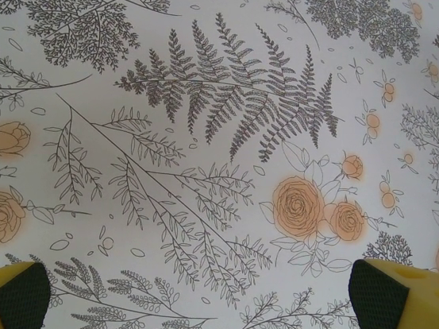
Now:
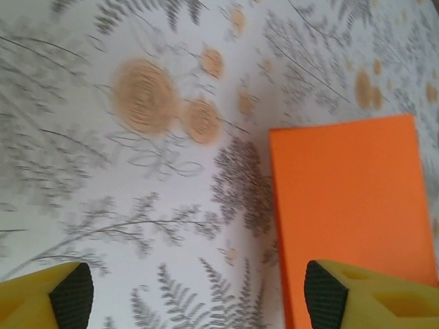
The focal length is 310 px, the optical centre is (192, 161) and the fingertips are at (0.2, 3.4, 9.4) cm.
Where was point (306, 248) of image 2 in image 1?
out of view
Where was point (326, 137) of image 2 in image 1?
out of view
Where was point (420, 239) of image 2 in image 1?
out of view
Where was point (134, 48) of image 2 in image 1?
[287, 168]
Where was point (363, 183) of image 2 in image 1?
out of view
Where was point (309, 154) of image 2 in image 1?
out of view
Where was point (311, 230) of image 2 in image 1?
out of view
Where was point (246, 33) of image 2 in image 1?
[382, 133]
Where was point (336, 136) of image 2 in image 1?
out of view
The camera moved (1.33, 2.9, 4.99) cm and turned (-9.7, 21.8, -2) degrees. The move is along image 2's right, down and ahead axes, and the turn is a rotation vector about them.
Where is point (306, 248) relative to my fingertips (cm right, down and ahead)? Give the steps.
In image 1: out of view, so can't triangulate
Estimated depth ≈ 18.0 cm
Right of the camera = (x − centre x) × depth ÷ focal length = (306 − 192) × 18.0 ÷ 310 = 6.6 cm
Down from the camera = (y − centre y) × depth ÷ focal length = (248 − 161) × 18.0 ÷ 310 = 5.1 cm
Offset = (right, down, depth) − fingertips = (6.6, 5.1, 18.0) − (0.2, 3.4, 9.4) = (6.4, 1.7, 8.6) cm
Between the fingers? no
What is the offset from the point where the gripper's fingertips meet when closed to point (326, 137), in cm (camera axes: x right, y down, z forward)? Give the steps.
In image 1: out of view, so can't triangulate
Estimated depth ≈ 17.9 cm
Right of the camera = (x − centre x) × depth ÷ focal length = (326 − 192) × 17.9 ÷ 310 = 7.7 cm
Down from the camera = (y − centre y) × depth ÷ focal length = (137 − 161) × 17.9 ÷ 310 = -1.4 cm
Offset = (right, down, depth) − fingertips = (7.7, -1.4, 17.9) − (0.2, 3.4, 9.4) = (7.5, -4.8, 8.5) cm
Between the fingers? no
